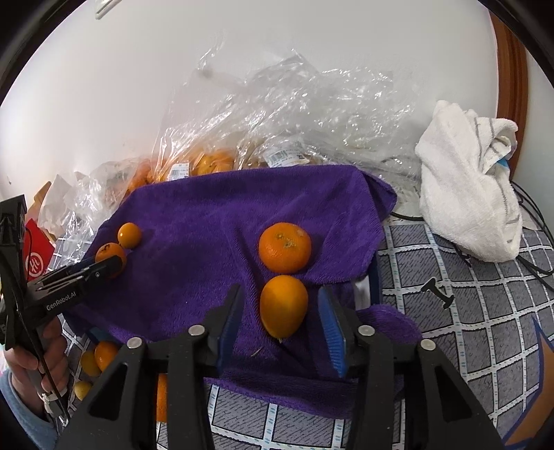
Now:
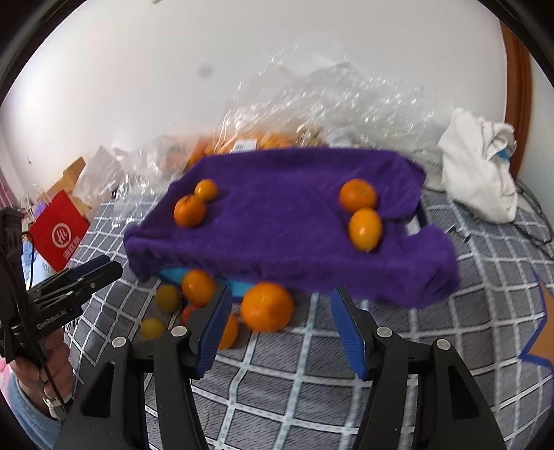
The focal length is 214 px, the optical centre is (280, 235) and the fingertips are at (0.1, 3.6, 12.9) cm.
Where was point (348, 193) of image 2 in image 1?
[266, 246]
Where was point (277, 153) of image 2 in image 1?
[204, 182]
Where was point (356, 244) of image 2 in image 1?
[267, 327]
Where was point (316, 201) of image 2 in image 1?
[236, 251]
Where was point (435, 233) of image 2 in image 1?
[389, 316]
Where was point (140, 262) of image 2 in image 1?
[71, 320]
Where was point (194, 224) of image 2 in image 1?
[114, 275]
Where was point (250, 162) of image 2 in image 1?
[178, 194]
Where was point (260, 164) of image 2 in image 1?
[188, 196]
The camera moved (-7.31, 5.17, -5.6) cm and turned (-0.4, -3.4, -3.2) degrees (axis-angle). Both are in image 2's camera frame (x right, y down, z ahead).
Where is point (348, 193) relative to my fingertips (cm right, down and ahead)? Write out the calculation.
Match in image 1: (266, 246)
Lens distortion: small
Without the rotation = (266, 246) rotated by (0.4, 3.4, 3.2) degrees = (278, 244)
Shift in x = 278 − 348 = -70 px
Pixels from centre = 278 − 280 = -2 px
Depth = (focal length × move right − pixels from centre × move ahead) ÷ shift = (214 × (-7.31) − (-2) × (-5.6)) ÷ (-70) = (-1564.34 − 11.2) ÷ (-70) = -1575.54 ÷ (-70) = 22.5 cm
Right of the camera ≈ 7.4 cm
Down from the camera ≈ -4.7 cm
From the fingertips = (right, down, depth) − fingertips = (7.4, -4.7, 22.5) − (0.1, 3.6, 12.9) = (7.3, -8.3, 9.6) cm
Between the fingers? no
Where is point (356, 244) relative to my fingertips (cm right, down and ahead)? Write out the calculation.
Match in image 1: (267, 327)
Lens distortion: small
Without the rotation = (267, 327) rotated by (0.4, 3.4, 3.2) degrees = (275, 324)
Shift in x = 275 − 356 = -81 px
Pixels from centre = 275 − 280 = -5 px
Depth = (focal length × move right − pixels from centre × move ahead) ÷ shift = (214 × (-7.31) − (-5) × (-5.6)) ÷ (-81) = (-1564.34 − 28) ÷ (-81) = -1592.34 ÷ (-81) = 19.7 cm
Right of the camera ≈ 7.2 cm
Down from the camera ≈ 0.8 cm
From the fingertips = (right, down, depth) − fingertips = (7.2, 0.8, 19.7) − (0.1, 3.6, 12.9) = (7.1, -2.8, 6.8) cm
Between the fingers? no
